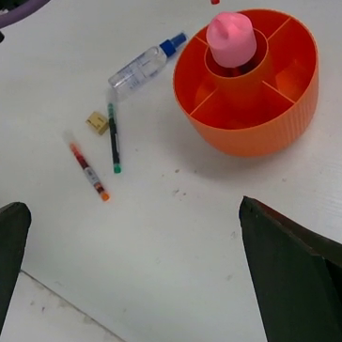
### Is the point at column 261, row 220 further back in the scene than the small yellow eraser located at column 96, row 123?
No.

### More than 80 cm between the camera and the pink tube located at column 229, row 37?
No.

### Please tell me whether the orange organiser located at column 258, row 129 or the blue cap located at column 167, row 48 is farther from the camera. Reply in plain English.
That's the blue cap.

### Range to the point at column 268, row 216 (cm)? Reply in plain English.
It's about 12.2 cm away.

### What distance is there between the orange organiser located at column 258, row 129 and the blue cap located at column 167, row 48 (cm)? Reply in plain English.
About 23.2 cm apart.

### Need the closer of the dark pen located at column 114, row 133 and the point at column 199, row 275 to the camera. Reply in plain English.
The point at column 199, row 275.

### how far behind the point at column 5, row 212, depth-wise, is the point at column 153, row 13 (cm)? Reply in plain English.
46.2 cm.

